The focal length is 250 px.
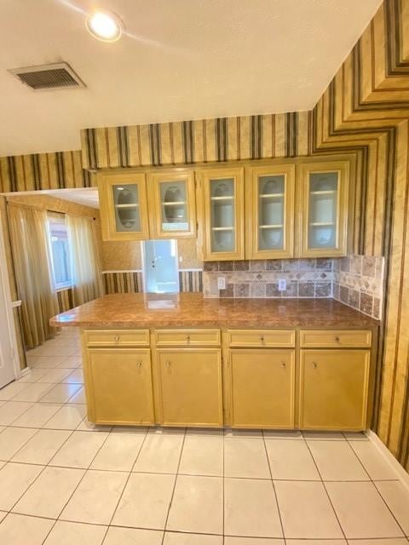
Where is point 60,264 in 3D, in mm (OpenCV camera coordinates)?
(-2739, -154, 4707)

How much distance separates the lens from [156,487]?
1550 millimetres

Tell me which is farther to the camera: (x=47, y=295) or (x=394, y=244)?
(x=47, y=295)

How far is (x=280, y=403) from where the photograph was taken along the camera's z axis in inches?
74.0

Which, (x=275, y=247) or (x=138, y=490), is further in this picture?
(x=275, y=247)

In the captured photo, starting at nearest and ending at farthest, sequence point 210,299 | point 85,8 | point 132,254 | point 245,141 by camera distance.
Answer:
point 85,8 → point 245,141 → point 210,299 → point 132,254

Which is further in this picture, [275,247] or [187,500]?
[275,247]

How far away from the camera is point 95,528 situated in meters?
1.33

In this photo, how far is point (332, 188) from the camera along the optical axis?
204 centimetres

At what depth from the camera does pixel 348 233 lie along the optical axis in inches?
79.7

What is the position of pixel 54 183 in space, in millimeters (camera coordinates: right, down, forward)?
(-1544, -914, 2533)

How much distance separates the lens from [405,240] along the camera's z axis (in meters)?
1.52

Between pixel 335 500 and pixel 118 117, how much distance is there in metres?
2.95

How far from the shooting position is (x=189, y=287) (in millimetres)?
5531

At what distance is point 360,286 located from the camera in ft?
6.38

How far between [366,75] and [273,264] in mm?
1486

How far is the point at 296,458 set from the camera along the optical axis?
1735mm

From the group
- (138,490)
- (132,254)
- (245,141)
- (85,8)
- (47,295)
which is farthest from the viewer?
(132,254)

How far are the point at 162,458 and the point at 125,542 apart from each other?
515 mm

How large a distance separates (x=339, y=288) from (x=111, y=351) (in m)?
2.05

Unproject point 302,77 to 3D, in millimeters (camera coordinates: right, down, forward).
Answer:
(593, -1174, 1487)

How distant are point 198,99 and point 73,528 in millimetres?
2690

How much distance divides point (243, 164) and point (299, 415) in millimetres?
2028
